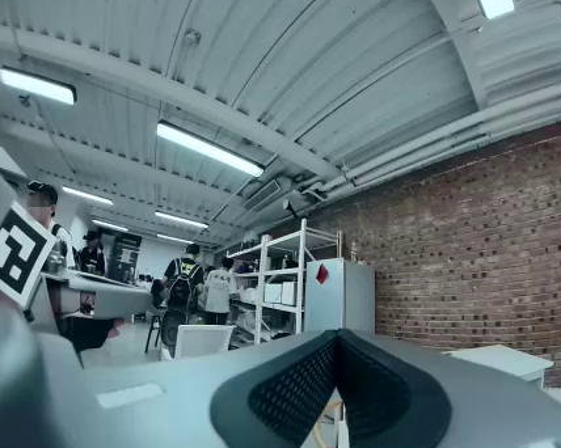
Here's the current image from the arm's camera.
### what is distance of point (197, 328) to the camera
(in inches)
around 55.8 inches

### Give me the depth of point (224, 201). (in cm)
around 400.8 centimeters

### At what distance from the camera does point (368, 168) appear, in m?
around 1.844 meters

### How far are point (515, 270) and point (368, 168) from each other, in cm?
around 161.9 centimeters

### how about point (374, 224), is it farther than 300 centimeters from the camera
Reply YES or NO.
NO

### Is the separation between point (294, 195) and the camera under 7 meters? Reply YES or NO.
YES

